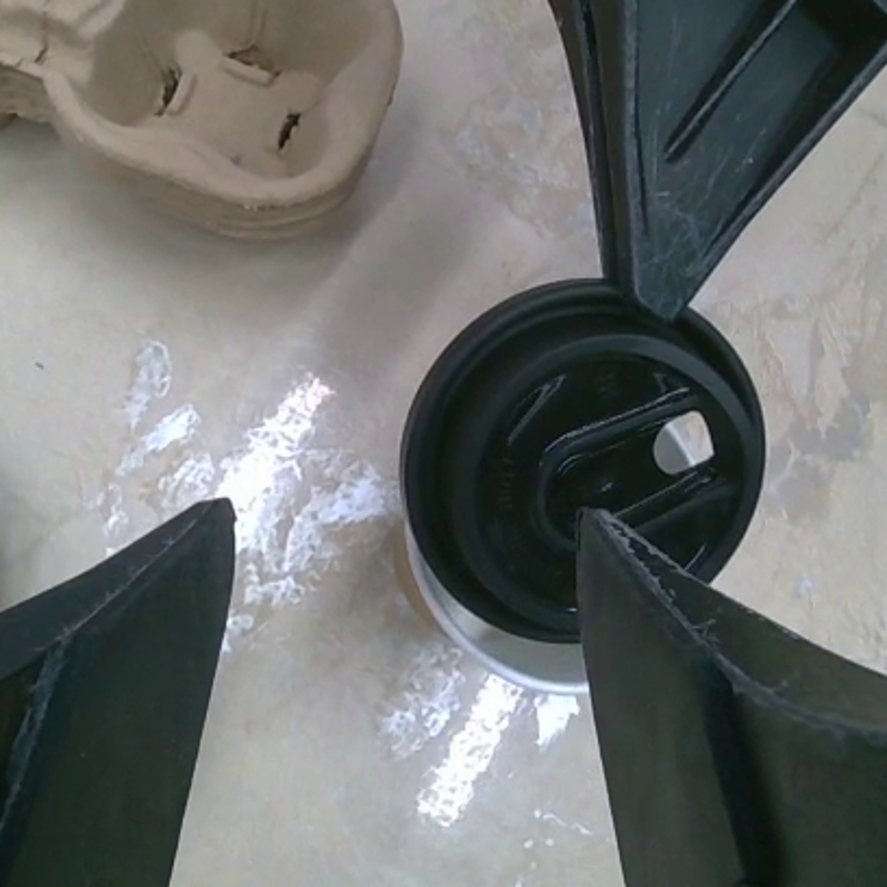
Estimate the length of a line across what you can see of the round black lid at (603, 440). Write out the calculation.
True size: about 8.7 cm
Opposite edges: (428, 573), (728, 346)
Apparent size = sqrt((728 - 428)^2 + (573 - 346)^2) = 376 px
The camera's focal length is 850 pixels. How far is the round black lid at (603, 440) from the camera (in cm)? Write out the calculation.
Depth = focal length * true size / apparent size = 850 * 8.7 / 376 = 19.7 cm
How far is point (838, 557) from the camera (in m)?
0.351
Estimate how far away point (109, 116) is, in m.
0.279
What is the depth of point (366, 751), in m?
0.285
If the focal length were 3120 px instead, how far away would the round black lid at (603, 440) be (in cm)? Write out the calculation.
Depth = focal length * true size / apparent size = 3120 * 8.7 / 376 = 72.2 cm
